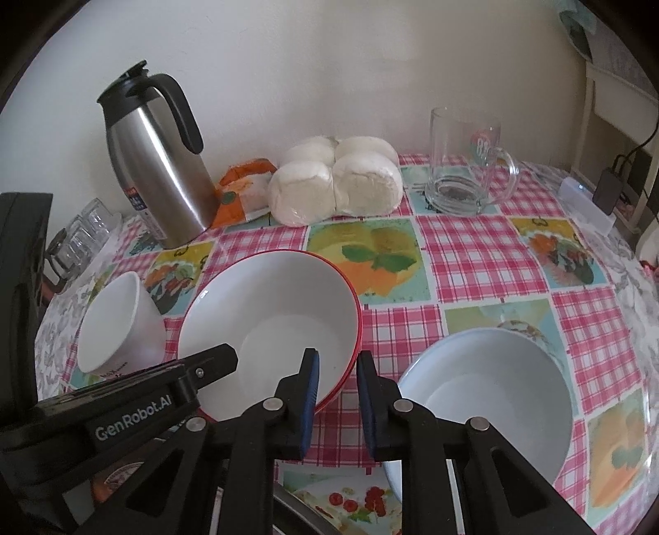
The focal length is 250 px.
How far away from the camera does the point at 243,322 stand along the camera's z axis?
0.179m

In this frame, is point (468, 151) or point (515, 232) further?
point (515, 232)

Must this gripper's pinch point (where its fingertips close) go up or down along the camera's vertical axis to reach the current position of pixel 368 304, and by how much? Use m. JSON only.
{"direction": "up", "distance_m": 0.024}

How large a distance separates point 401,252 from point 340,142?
16.8 centimetres

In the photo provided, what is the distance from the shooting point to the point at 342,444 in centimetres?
14.8

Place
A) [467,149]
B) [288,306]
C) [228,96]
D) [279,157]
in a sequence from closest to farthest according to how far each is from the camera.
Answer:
[288,306] → [467,149] → [228,96] → [279,157]

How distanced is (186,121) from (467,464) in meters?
0.346

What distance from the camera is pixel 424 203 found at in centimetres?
28.9

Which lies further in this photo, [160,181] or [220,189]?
[220,189]

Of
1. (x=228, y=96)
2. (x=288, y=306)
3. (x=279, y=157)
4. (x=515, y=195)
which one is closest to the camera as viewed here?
(x=288, y=306)

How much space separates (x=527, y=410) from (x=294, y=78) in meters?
0.497

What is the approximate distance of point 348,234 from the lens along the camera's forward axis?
26.3 centimetres

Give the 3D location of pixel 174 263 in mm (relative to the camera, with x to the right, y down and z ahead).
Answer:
(-218, -36, 296)

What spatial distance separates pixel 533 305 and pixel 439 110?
0.229m

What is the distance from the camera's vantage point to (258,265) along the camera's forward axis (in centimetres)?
16.5

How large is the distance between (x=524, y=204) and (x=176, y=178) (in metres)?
0.470

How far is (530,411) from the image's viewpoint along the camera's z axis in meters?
0.105

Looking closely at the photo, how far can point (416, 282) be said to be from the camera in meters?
0.214

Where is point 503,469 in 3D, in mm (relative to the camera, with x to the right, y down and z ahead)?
(48, 51, 46)

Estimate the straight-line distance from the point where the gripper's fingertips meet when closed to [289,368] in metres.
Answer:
0.050

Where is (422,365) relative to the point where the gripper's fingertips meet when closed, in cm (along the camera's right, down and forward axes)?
(4.5, 0.3, -0.6)

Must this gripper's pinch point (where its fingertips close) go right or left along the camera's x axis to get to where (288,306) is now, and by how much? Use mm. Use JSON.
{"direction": "left", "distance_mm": 34}

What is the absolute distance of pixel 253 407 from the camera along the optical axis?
7.4 centimetres

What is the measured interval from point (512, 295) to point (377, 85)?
1.225ft

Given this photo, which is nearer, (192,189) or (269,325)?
(269,325)

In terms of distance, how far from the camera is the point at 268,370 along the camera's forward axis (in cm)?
16.6

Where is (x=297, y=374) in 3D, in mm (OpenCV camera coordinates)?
(-15, 34, 98)
